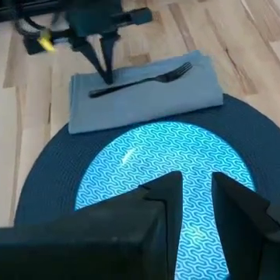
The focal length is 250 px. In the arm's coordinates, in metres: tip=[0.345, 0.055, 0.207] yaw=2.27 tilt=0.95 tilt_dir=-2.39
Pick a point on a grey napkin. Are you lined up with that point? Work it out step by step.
Grey napkin: pixel (153, 105)
Where the gripper would land, going straight down: (198, 258)
Offset right in the image ≈ -0.059 m
Offset up in the image ≈ 0.219 m
Image right, in the arm's axes = (cos(yaw), sin(yaw)) = (cos(2.27), sin(2.27)) = (-0.644, 0.765)
Image up, in the arm's axes = (-sin(yaw), cos(yaw)) = (-0.765, -0.644)
Move = offset right · image right + offset up · image up = -0.059 · (-0.644, 0.765) + 0.219 · (-0.765, -0.644) = (-0.130, -0.186) m
Goal = tip + move = (0.345, 0.055) + (-0.130, -0.186) = (0.215, -0.131) m
Length of the move = √((-0.130)² + (-0.186)²) = 0.227 m
Lined up (within 0.02 m)? 0.227 ≥ 0.02, so no
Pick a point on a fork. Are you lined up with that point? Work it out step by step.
Fork: pixel (153, 79)
Where the gripper would land, going straight down: (198, 258)
Offset right in the image ≈ -0.061 m
Offset up in the image ≈ 0.274 m
Image right, in the arm's axes = (cos(yaw), sin(yaw)) = (cos(2.27), sin(2.27)) = (-0.644, 0.765)
Image up, in the arm's axes = (-sin(yaw), cos(yaw)) = (-0.765, -0.644)
Move = offset right · image right + offset up · image up = -0.061 · (-0.644, 0.765) + 0.274 · (-0.765, -0.644) = (-0.170, -0.223) m
Goal = tip + move = (0.345, 0.055) + (-0.170, -0.223) = (0.175, -0.168) m
Length of the move = √((-0.170)² + (-0.223)²) = 0.280 m
Lined up (within 0.02 m)? 0.280 ≥ 0.02, so no
